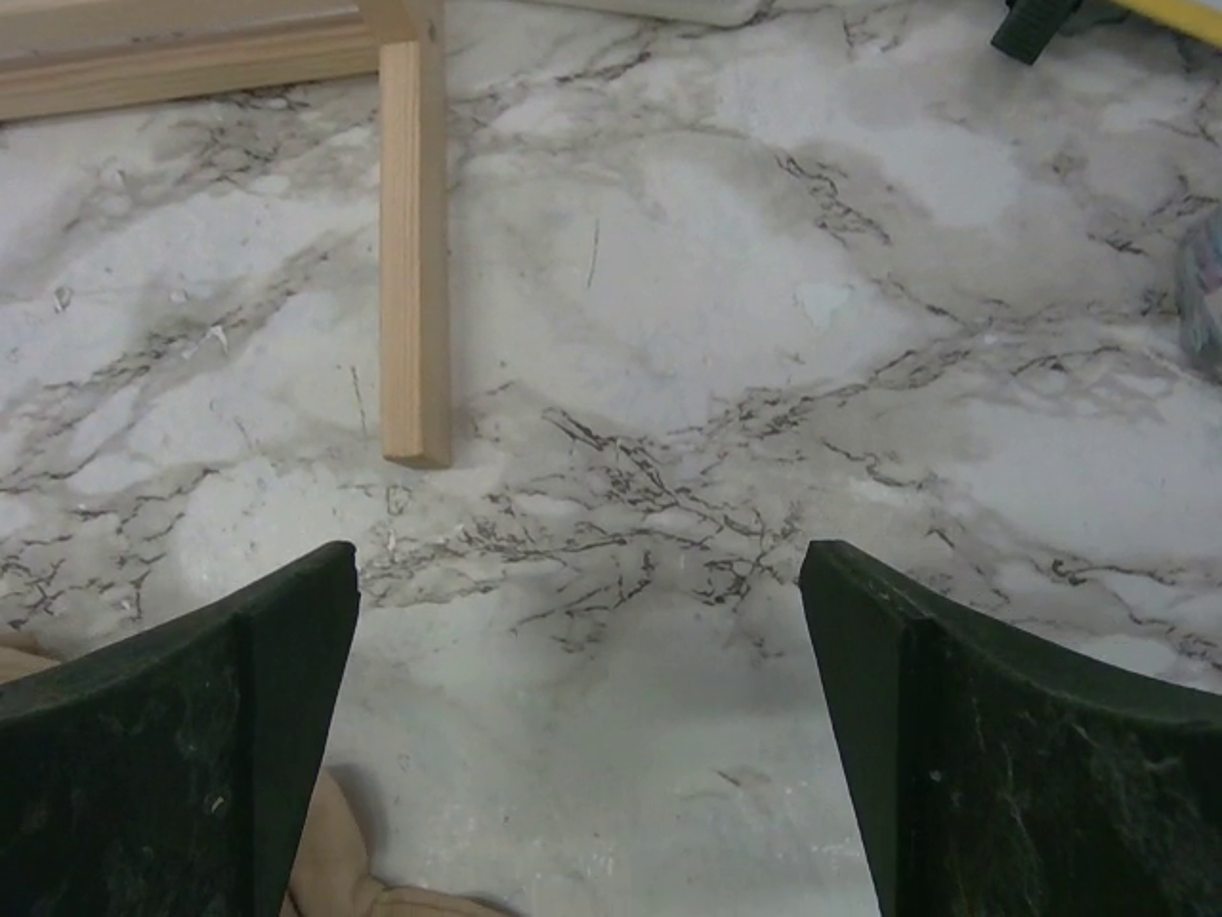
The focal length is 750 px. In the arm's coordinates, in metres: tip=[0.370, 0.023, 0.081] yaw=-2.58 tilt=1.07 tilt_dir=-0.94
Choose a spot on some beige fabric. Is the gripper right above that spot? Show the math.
Beige fabric: at (333, 883)
Going straight down, the gripper lands at: (617, 569)
Error right in the picture ≈ -0.078 m
Error up in the picture ≈ -0.084 m
Picture right, in the arm's axes = (cos(yaw), sin(yaw)) = (cos(-2.58), sin(-2.58)) = (-0.846, -0.533)
Picture up, in the arm's axes = (-sin(yaw), cos(yaw)) = (0.533, -0.846)
Move = error right * picture right + error up * picture up = -0.078 * (-0.846, -0.533) + (-0.084) * (0.533, -0.846) = (0.021, 0.113) m
Goal = tip + move = (0.370, 0.023) + (0.021, 0.113) = (0.391, 0.136) m
Distance to move = sqrt(0.021^2 + 0.113^2) = 0.115 m
Lined up (within 0.02 m)? 0.115 >= 0.02, so no
